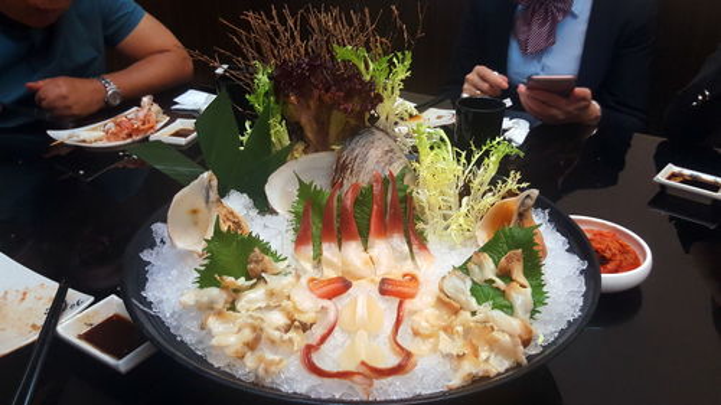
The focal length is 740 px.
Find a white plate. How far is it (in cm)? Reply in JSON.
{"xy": [97, 133], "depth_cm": 102.6}
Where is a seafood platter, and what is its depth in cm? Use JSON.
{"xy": [352, 242], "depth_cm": 65.1}
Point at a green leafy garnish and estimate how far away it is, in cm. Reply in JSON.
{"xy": [237, 153], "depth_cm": 78.3}
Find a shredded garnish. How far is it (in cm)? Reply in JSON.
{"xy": [457, 183], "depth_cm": 75.3}
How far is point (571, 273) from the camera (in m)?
0.634
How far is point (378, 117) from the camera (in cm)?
80.7
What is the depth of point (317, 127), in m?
0.801
